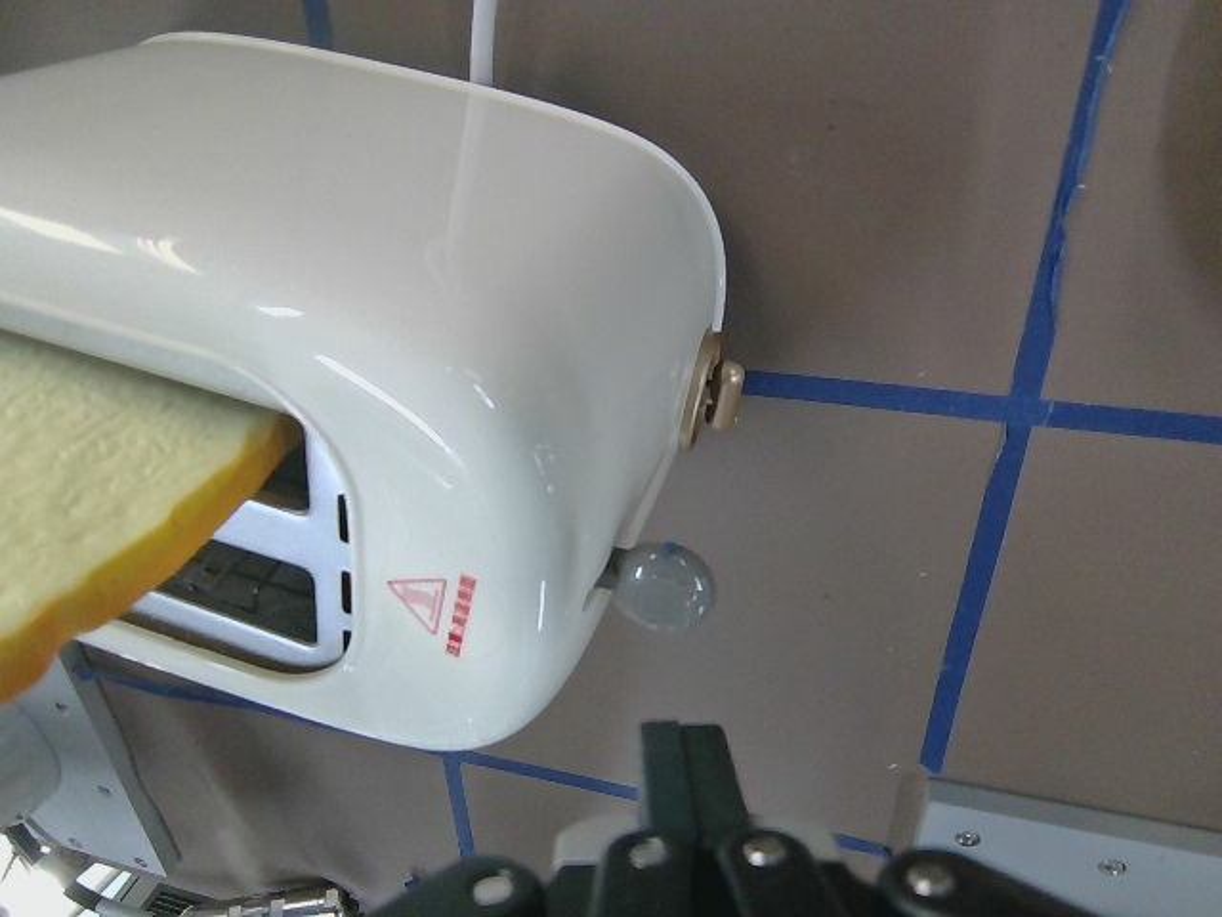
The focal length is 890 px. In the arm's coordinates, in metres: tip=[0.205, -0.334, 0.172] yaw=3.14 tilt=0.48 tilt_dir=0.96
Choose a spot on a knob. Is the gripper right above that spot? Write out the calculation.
Knob: pixel (665, 581)
Spot straight below the gripper: (793, 376)
Gap right in the image ≈ -0.014 m
Gap up in the image ≈ 0.008 m (as if seen from straight overhead; perspective puts the point's pixel below the landing spot)
Image right, in the arm's axes = (cos(yaw), sin(yaw)) = (cos(3.14), sin(3.14)) = (-1.000, 0.002)
Image up, in the arm's axes = (-sin(yaw), cos(yaw)) = (-0.002, -1.000)
Move = gap right × image right + gap up × image up = -0.014 × (-1.000, 0.002) + 0.008 × (-0.002, -1.000) = (0.014, -0.008) m
Target = tip + move = (0.205, -0.334) + (0.014, -0.008) = (0.219, -0.342) m
Length of the move = √(0.014² + (-0.008)²) = 0.016 m
Lined up (within 0.02 m)? 0.016 < 0.02, so yes
